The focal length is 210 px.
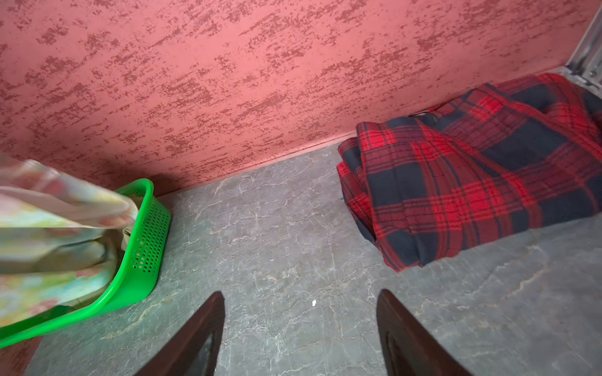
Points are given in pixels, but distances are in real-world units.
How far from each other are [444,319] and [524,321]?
0.233 ft

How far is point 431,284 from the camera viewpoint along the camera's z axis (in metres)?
0.26

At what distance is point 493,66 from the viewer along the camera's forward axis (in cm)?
36.6

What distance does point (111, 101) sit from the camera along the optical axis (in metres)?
0.39

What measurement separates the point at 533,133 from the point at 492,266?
0.15 metres

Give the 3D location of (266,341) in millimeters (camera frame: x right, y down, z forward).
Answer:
(-44, 211, 299)

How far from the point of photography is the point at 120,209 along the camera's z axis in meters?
0.44

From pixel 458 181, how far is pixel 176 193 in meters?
0.62

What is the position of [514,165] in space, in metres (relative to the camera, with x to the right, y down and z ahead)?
(0.248, -0.018, 0.241)

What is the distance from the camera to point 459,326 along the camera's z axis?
234 millimetres

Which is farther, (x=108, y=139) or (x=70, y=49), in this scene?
(x=108, y=139)

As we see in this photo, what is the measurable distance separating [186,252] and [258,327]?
0.23 m

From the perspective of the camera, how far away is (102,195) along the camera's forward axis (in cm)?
40.7

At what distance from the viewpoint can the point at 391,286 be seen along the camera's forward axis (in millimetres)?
278

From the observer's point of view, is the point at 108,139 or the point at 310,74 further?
the point at 108,139

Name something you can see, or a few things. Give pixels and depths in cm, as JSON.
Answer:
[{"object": "plaid skirt", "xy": [472, 182], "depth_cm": 23.6}]

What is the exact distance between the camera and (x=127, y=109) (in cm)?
41.0

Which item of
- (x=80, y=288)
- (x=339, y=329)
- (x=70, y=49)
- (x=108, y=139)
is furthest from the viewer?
(x=108, y=139)
